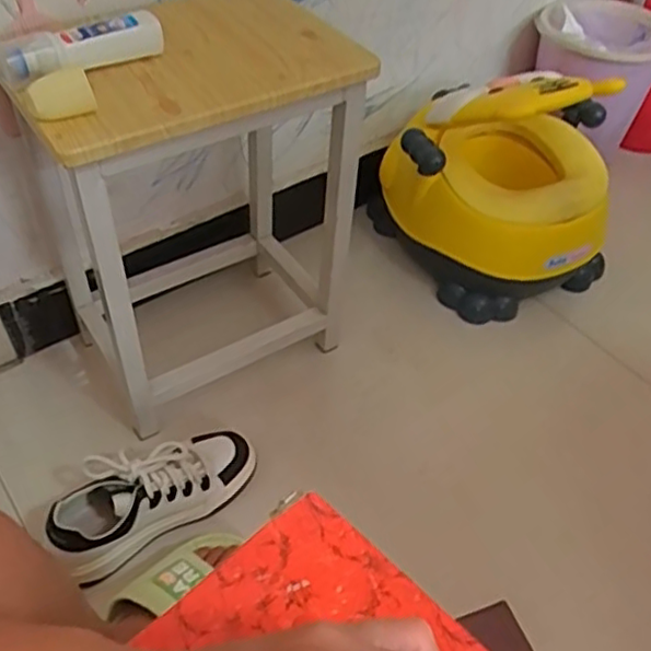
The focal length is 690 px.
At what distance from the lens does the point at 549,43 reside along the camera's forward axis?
1.179 metres

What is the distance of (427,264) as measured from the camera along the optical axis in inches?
44.27

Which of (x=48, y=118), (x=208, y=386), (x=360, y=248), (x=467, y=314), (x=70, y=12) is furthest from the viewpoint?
(x=360, y=248)

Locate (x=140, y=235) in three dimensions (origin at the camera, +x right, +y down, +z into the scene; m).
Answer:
(-0.262, -0.127, 0.967)

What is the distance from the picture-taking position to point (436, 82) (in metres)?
1.156

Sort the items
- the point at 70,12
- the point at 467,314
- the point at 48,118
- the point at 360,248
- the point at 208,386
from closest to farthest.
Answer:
the point at 48,118 → the point at 70,12 → the point at 208,386 → the point at 467,314 → the point at 360,248

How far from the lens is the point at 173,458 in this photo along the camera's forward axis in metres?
0.786

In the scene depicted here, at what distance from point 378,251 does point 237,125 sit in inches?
22.13

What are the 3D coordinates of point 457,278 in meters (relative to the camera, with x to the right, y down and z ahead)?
(0.203, -0.072, 1.067)

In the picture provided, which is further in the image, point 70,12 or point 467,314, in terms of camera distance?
point 467,314

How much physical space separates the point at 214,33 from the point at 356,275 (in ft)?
1.697

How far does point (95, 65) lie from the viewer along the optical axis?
639mm

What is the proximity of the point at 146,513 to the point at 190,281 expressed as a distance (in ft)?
1.300

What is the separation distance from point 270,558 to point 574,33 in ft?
3.667

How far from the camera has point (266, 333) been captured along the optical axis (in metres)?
0.907

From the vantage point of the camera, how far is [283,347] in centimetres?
93.2

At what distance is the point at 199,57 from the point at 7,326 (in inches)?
18.69

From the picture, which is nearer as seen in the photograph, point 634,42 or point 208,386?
point 208,386

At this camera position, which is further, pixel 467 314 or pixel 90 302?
pixel 467 314

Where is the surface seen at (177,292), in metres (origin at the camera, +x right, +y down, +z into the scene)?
(-0.224, -0.050, 1.038)

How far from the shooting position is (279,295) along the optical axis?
1105 millimetres

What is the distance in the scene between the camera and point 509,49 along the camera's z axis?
48.36 inches

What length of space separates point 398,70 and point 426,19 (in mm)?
82
